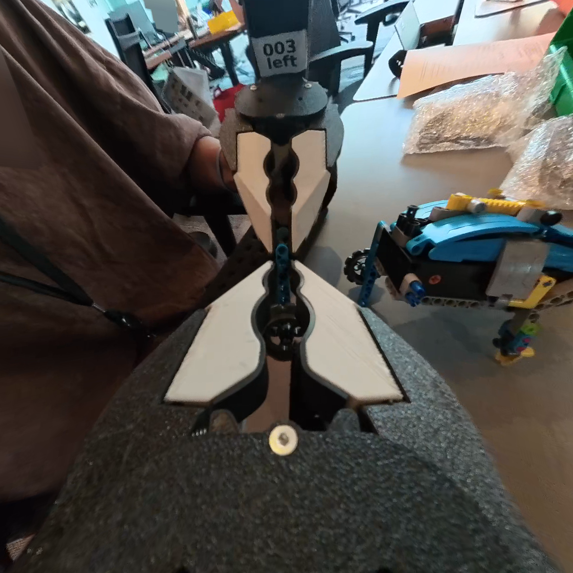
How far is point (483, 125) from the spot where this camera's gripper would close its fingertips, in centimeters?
37.5

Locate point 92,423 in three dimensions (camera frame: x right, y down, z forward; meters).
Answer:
(-0.206, 0.146, 0.256)

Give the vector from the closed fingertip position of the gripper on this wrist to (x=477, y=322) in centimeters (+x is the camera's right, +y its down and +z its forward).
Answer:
(16.4, 4.6, 5.3)

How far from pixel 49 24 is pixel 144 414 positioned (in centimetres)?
43.2

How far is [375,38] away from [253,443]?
1621 mm

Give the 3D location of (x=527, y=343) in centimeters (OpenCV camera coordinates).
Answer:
(15.8, 3.7, 15.7)

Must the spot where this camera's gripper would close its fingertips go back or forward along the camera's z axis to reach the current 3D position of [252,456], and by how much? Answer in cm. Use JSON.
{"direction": "back", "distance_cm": 10.3}

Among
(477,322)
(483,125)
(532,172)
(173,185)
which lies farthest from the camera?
(173,185)

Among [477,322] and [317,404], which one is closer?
[317,404]

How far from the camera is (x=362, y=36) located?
131.63 inches

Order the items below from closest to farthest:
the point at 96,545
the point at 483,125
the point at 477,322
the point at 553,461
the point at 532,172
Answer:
the point at 96,545
the point at 553,461
the point at 477,322
the point at 532,172
the point at 483,125

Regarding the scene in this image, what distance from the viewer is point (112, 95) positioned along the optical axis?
296 mm

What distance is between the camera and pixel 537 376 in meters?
0.173

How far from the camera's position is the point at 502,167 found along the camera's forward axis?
303 millimetres

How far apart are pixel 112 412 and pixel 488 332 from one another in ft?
0.828

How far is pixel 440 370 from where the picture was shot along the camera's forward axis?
192 mm

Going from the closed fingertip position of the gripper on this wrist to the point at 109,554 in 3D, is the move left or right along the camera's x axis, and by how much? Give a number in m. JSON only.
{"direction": "left", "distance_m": 0.027}

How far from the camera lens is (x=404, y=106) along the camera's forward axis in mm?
471

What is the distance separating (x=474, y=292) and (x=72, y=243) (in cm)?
36.8

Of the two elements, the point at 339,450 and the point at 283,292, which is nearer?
the point at 339,450

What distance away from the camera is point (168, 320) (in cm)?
32.6

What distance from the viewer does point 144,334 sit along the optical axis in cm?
31.0

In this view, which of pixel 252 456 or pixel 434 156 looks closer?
pixel 252 456

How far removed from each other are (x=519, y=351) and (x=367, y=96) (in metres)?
0.609

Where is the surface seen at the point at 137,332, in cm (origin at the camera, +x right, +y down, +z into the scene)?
(-18.7, 5.8, 30.2)

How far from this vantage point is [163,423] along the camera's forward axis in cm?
5.8

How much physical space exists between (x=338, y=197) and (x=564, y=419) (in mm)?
316
